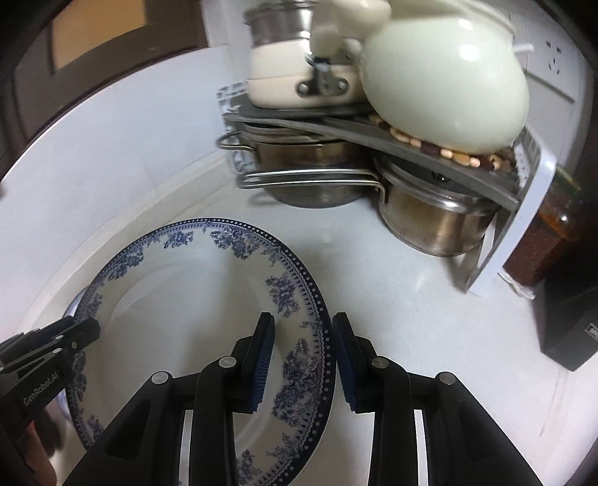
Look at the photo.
Does the spot at [460, 154] sit beyond the 0.086 metres mark from the camera?
Yes.
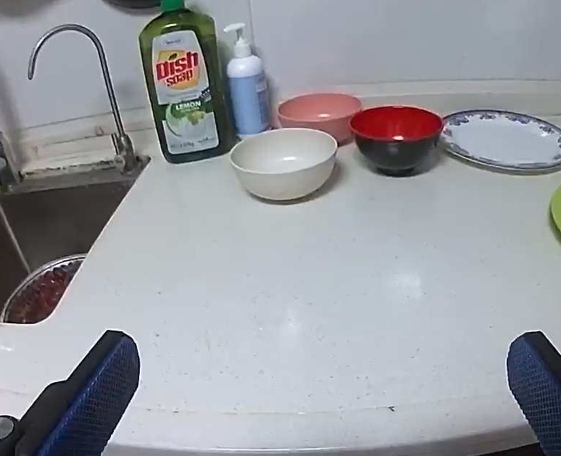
Does the spot at [206, 321] sit beyond the 0.7 metres mark from the camera?
No.
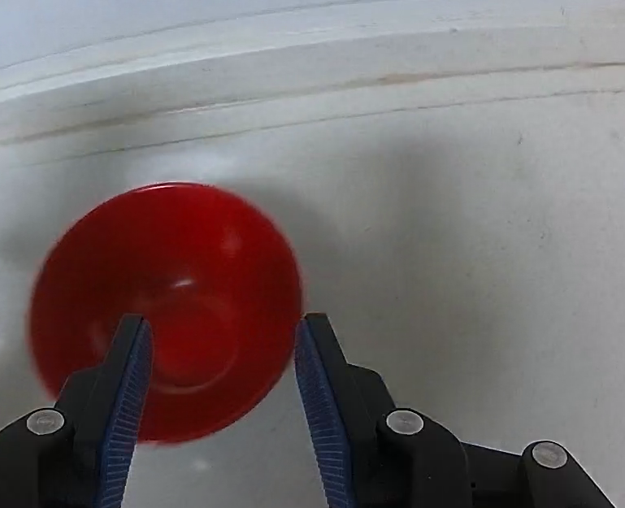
Does the spot at [154, 224] sit beyond the 0.1 metres mark from the camera?
Yes.
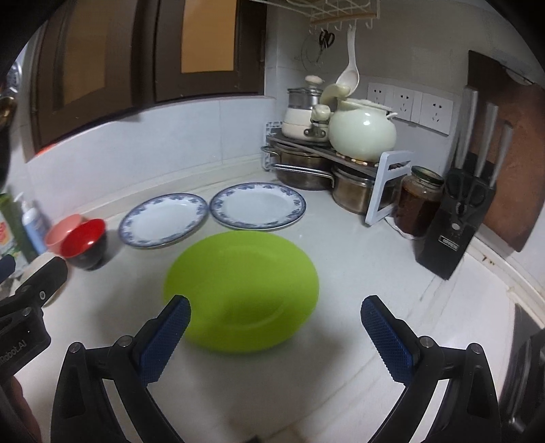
Does the spot at [266, 61] sit beyond the 0.9 metres mark from the camera?
No.
